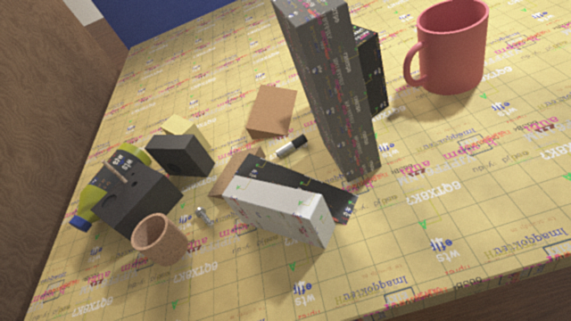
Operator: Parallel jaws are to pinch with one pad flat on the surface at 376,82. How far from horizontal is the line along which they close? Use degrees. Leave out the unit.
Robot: 0
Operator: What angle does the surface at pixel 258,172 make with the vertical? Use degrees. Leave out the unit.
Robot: 72
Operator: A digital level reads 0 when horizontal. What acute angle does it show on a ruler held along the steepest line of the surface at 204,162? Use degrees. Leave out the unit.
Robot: 90
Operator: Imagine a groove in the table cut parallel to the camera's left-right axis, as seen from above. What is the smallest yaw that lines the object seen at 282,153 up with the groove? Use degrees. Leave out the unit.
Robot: 27
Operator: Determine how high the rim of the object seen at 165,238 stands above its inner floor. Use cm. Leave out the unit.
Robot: 4.7
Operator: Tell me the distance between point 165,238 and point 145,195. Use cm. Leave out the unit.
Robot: 8.9
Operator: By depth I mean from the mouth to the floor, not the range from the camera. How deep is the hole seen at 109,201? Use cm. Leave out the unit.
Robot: 0.4
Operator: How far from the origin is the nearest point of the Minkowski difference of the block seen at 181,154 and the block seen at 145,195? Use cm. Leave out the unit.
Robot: 1.8
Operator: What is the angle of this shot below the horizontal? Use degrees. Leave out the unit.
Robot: 44
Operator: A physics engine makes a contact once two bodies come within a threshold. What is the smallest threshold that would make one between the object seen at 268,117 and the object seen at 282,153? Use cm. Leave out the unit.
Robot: 2.9
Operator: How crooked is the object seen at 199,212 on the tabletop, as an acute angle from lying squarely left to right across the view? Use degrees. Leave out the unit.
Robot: 50
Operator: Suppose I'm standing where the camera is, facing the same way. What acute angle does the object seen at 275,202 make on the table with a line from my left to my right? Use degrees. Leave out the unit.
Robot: 28
